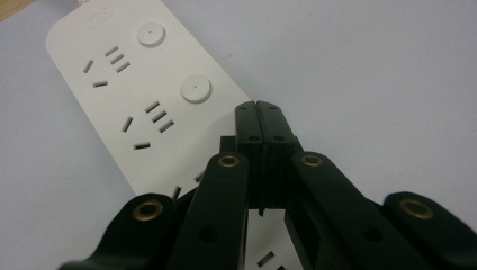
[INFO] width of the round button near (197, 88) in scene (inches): 0.6
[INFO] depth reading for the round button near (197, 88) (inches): 4.7
